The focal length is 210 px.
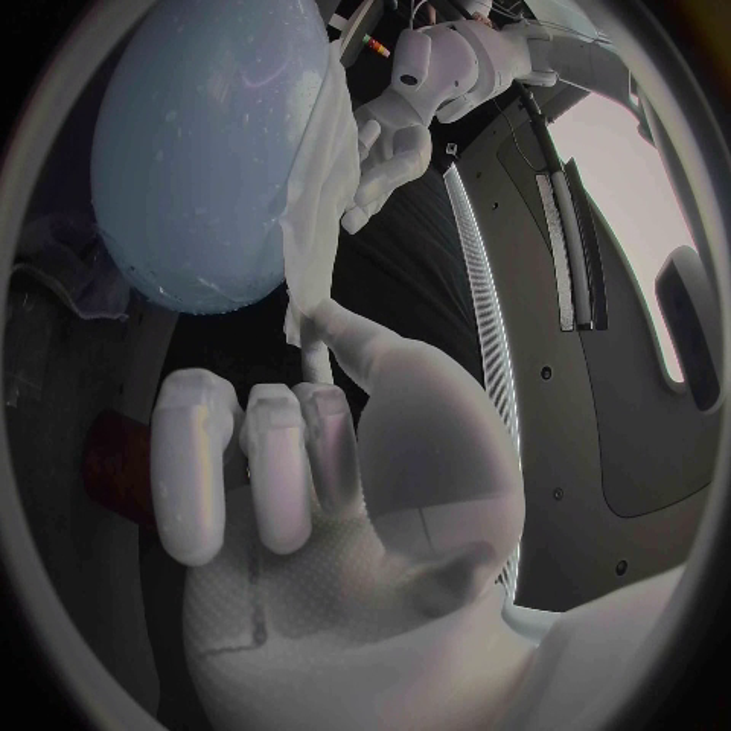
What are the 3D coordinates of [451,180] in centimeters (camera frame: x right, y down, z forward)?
(110.2, -177.4, 195.5)

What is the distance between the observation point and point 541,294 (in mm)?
1096

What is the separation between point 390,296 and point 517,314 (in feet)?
3.430

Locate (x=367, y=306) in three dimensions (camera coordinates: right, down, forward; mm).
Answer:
(36, -210, 921)

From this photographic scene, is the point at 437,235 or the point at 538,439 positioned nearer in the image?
the point at 538,439

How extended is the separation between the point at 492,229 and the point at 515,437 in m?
1.431

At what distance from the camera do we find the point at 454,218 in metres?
1.858

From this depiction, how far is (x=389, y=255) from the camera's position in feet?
3.533

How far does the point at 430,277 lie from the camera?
1.280 metres

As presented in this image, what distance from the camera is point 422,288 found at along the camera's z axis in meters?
1.201

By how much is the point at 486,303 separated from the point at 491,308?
0.056 m

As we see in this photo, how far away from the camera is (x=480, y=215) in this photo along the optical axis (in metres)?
1.596

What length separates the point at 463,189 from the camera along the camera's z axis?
1790mm

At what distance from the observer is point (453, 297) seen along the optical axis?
4.641 feet

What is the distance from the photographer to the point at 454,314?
1379 mm

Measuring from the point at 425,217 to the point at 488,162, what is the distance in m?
1.138

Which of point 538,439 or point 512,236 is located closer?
point 538,439

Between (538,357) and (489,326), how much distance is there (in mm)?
448

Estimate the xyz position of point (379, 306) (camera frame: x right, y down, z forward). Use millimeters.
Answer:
(96, -221, 964)

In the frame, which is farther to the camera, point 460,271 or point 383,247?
point 460,271

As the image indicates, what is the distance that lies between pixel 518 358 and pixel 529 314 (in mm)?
274

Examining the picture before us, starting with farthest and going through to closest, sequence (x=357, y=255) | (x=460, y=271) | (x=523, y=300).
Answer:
1. (x=460, y=271)
2. (x=523, y=300)
3. (x=357, y=255)

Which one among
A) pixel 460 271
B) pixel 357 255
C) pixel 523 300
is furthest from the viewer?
pixel 460 271
